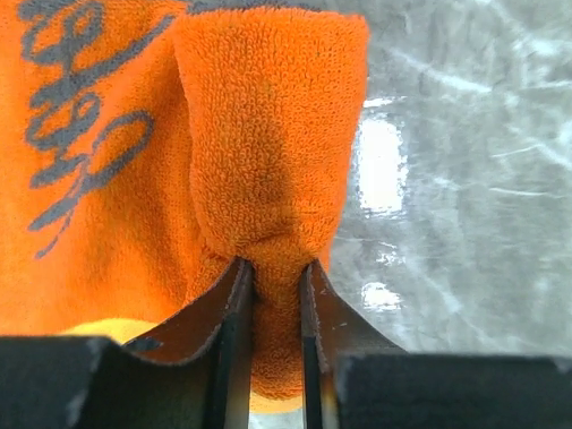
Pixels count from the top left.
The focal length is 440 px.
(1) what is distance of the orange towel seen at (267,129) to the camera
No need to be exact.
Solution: Approximately 118 millimetres
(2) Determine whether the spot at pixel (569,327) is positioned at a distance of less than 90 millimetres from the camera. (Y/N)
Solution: N
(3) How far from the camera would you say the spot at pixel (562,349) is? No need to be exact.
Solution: Approximately 193 millimetres
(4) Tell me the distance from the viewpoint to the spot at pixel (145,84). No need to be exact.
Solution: Approximately 142 millimetres
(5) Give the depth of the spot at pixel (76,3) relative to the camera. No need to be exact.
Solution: Approximately 140 millimetres
